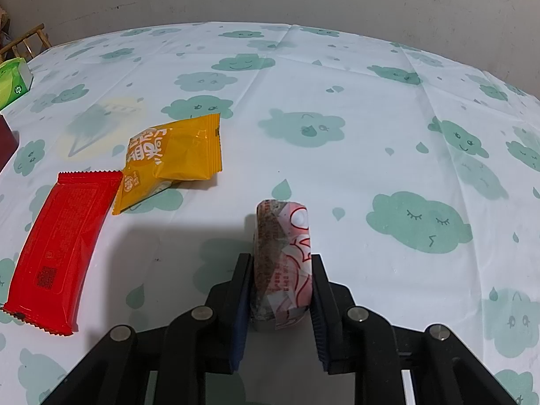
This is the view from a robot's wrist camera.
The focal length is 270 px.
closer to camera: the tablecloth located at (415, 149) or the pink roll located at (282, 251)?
pink roll

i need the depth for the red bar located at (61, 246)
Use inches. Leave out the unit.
4.6

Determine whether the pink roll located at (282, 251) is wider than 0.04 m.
No

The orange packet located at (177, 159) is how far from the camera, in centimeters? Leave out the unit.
14.6

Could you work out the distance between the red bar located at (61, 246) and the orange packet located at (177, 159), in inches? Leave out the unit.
3.5

